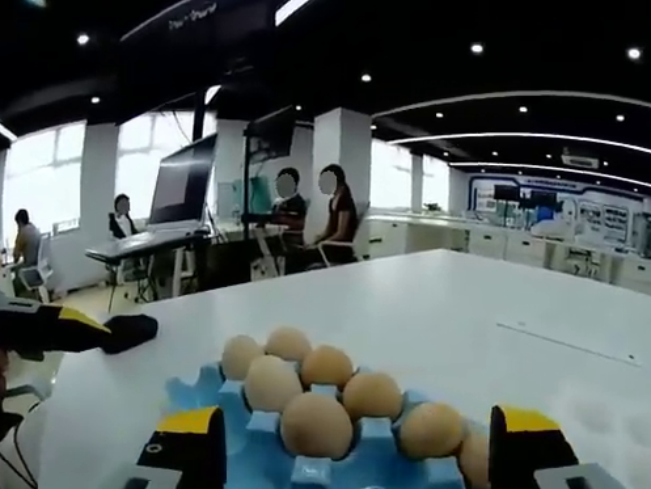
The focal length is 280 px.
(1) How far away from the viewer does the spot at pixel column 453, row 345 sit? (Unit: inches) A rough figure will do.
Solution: 12 in.
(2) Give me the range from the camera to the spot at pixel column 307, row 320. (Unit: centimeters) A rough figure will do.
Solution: 39 cm.
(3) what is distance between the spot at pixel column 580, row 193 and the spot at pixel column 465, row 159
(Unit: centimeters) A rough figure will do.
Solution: 297 cm.
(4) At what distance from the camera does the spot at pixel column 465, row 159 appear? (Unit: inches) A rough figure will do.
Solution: 226 in.
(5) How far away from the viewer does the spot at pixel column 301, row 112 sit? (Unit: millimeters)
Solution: 4682 mm.
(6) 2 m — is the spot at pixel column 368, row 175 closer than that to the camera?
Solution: No.
